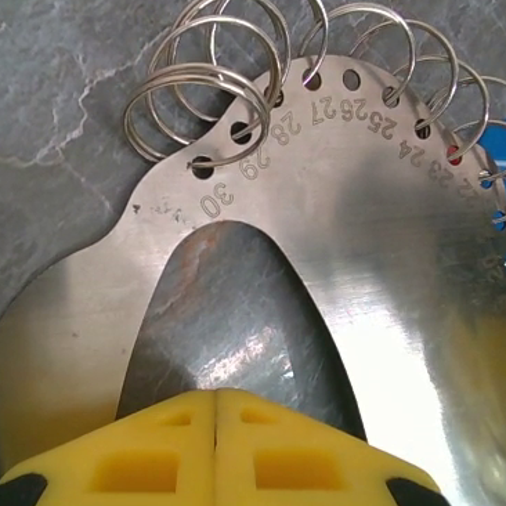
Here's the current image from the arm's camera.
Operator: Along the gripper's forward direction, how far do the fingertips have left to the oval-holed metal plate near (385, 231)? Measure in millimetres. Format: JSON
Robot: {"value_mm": 27}
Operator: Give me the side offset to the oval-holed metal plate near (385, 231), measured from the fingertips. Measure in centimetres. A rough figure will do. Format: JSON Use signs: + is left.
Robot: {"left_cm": -3}
